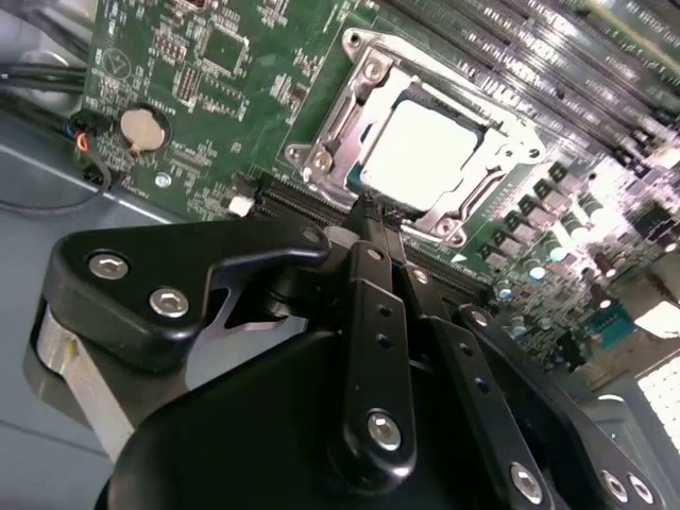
Could you estimate how far the spot at pixel (338, 294) is from the camera?
Roughly 107 millimetres
What is the depth value of the thin silver metal cpu cover at (351, 112)?
Roughly 180 millimetres
What's the straight distance from the thin silver metal cpu cover at (351, 112) over to the spot at pixel (338, 294)?
Roughly 101 millimetres
I'm wondering how far the spot at pixel (312, 468) is from the spot at pixel (206, 200).
Roughly 179 millimetres
the depth at the spot at pixel (556, 200)?
Roughly 197 millimetres
